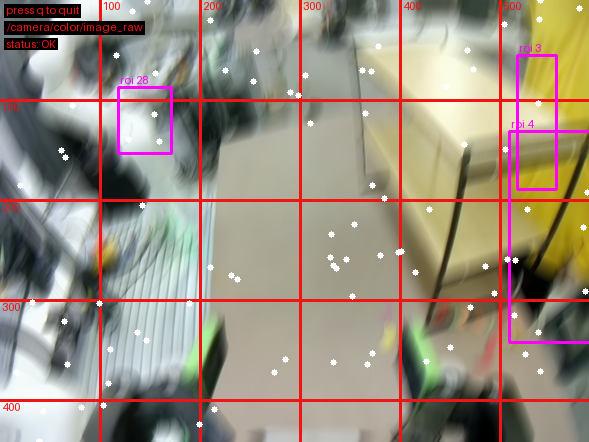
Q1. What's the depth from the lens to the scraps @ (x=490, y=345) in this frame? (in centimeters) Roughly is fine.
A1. 44

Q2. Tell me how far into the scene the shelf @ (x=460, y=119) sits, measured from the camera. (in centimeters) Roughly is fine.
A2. 31

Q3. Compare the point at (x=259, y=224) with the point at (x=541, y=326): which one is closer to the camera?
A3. point at (x=259, y=224)

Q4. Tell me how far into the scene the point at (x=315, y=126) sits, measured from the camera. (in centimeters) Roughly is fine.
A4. 105

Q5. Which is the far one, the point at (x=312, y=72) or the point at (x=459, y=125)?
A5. point at (x=312, y=72)

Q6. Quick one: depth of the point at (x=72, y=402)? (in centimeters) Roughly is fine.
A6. 33

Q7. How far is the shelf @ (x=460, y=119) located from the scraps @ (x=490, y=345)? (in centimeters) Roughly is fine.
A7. 35

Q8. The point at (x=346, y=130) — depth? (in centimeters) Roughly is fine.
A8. 97

